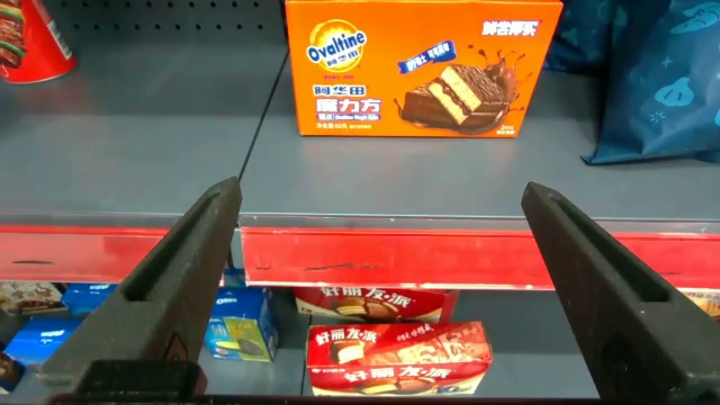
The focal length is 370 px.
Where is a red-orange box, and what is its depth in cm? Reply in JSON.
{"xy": [399, 354], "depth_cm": 47.2}
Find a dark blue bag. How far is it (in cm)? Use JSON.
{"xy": [658, 79], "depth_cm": 24.3}
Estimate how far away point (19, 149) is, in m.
0.296
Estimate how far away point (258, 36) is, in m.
0.454
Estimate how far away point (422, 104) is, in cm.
27.4
